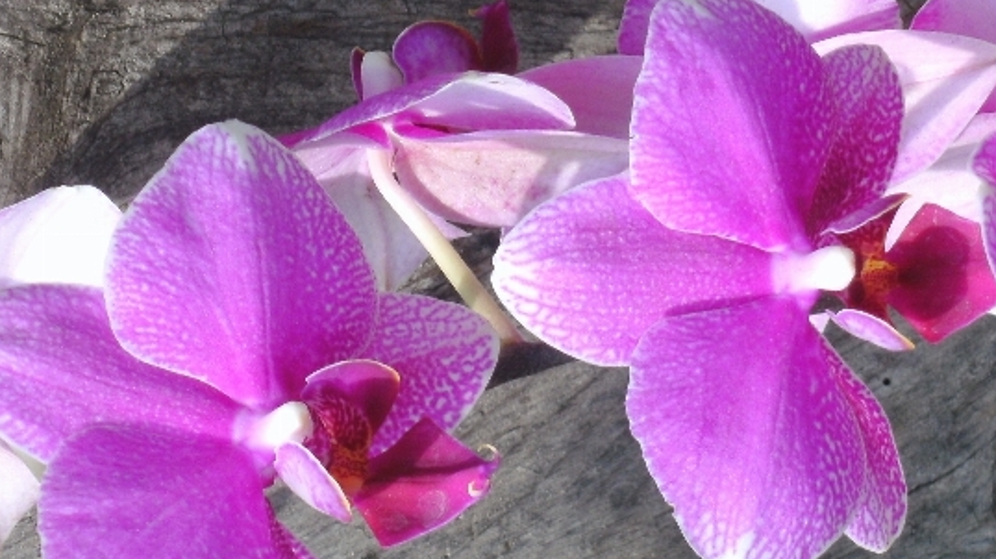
Input: How wide do my fingers need to spread to hold the flower stem at (441, 250)?
Output: 0.003m
Input: What distance separates the flower stem at (441, 250) from the pink orchid petal at (63, 371)?
Output: 0.059m
